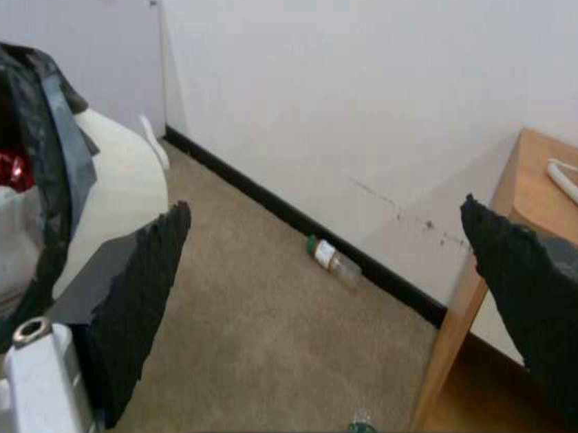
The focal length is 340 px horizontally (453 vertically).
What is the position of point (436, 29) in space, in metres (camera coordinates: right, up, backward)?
(0.280, 0.266, -0.624)

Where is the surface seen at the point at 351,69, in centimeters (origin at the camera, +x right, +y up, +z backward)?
(14.4, 25.1, -75.8)

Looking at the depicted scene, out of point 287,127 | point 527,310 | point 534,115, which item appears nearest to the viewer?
point 527,310

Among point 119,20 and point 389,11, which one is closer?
point 389,11

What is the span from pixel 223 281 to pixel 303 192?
11.60 inches

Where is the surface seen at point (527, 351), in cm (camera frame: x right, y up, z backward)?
(6.7, -2.8, -9.2)

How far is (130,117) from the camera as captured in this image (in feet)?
3.769

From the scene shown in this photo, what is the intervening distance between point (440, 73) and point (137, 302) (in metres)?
0.692

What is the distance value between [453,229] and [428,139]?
0.547 ft

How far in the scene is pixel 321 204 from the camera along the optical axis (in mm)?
952

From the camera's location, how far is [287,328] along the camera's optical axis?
0.795 metres

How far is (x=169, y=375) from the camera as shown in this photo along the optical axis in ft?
2.253

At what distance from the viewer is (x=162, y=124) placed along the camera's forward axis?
4.132 feet

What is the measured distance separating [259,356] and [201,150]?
661 millimetres

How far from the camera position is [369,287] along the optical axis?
0.912 metres

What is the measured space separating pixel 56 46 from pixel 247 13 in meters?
0.510

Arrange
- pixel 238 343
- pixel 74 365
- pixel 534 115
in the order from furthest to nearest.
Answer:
pixel 238 343 > pixel 534 115 > pixel 74 365

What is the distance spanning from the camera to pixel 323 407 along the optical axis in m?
0.677

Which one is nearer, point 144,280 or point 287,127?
point 144,280

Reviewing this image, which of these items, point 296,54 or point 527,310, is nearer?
point 527,310

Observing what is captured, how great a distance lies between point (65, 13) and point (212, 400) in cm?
83.7

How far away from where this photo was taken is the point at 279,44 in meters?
0.854

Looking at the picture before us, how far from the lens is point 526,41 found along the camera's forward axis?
1.798 ft
